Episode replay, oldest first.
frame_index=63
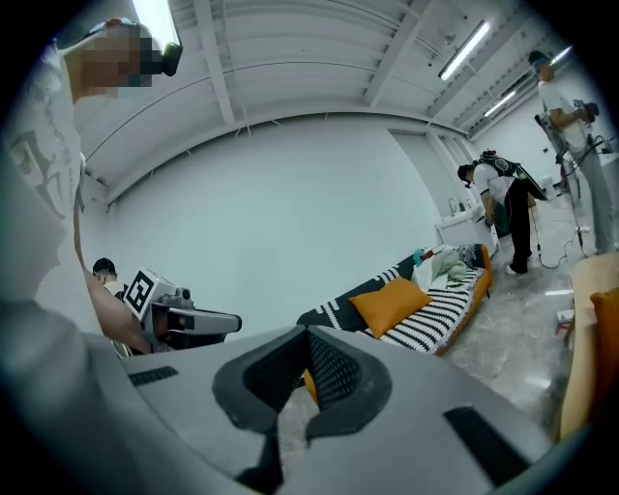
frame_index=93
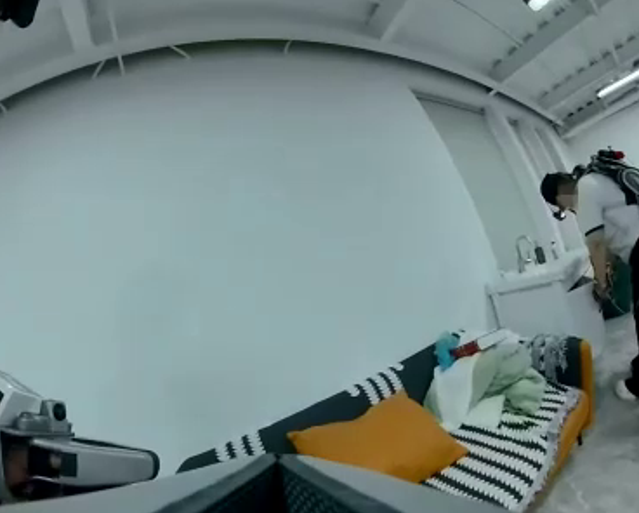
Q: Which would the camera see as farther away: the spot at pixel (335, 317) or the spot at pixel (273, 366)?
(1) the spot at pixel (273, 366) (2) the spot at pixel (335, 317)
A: 2
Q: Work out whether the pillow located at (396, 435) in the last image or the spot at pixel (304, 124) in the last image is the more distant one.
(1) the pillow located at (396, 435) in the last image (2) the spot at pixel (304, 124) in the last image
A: 2
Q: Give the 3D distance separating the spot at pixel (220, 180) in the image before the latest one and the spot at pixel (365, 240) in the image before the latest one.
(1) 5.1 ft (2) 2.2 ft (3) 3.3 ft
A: 1
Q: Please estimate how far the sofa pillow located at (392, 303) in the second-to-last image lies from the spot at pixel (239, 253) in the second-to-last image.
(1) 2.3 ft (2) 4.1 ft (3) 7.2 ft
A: 2
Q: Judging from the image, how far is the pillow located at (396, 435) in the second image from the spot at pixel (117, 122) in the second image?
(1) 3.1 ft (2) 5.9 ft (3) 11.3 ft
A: 2
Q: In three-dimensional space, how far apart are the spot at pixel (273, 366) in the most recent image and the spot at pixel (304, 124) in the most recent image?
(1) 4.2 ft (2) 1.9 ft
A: 1
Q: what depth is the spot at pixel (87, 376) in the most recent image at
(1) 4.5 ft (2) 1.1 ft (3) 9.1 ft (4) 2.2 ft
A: 4
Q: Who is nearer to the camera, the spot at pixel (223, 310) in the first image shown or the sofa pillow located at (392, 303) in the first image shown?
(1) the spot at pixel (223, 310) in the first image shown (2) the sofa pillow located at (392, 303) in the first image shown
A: 2
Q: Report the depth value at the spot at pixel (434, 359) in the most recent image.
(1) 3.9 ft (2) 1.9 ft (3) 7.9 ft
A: 1
